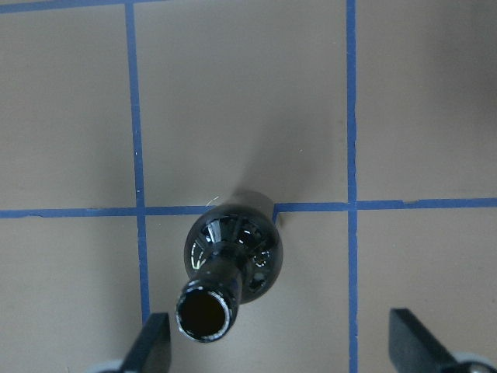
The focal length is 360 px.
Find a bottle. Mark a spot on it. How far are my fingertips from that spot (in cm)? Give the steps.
Where the fingertips would meet: pixel (277, 319), depth: about 16.0 cm
Bottle: pixel (234, 248), depth: about 22.9 cm
Forward = object depth - fingertip depth = 22.9 - 16.0 = 6.9 cm
Right of the fingertips: about -2.3 cm
Down from the fingertips: about -1.9 cm
Distance = sqrt(forward^2 + right^2 + down^2) = sqrt(6.9^2 + (-2.3)^2 + (-1.9)^2) = 7.5 cm
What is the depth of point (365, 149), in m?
0.391
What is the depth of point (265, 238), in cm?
24.1
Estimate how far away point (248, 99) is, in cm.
39.8
